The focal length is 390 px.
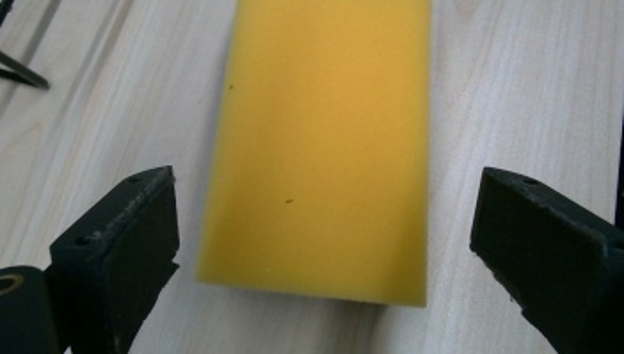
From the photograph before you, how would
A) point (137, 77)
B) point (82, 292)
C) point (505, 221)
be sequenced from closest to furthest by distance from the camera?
point (82, 292), point (505, 221), point (137, 77)

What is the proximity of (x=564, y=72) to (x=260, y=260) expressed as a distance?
14.9 cm

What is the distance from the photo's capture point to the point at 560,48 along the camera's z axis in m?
0.168

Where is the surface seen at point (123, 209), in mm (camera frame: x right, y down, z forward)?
(-37, 6, 74)

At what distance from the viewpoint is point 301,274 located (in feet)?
0.377

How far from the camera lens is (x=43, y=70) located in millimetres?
166

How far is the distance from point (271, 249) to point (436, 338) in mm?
74

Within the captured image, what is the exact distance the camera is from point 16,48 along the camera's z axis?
0.550 ft

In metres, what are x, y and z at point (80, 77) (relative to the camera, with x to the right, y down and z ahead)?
(-0.103, -0.044, 0.165)

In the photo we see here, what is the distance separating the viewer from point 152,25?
170mm

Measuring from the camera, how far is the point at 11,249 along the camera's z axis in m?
0.149

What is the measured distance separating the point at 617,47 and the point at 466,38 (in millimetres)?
63

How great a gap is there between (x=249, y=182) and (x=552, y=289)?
3.18 inches

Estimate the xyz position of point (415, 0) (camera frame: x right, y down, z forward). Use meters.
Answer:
(0.036, -0.062, 0.136)

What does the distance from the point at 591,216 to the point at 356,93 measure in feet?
0.240

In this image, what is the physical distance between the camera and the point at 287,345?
0.143m

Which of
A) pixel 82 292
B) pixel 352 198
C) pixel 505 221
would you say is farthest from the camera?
pixel 352 198

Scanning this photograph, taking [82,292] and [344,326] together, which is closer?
[82,292]

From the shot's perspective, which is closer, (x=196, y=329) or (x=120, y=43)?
(x=196, y=329)

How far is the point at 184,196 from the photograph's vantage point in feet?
0.506

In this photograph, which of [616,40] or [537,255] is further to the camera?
[616,40]

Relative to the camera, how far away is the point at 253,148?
0.122 m
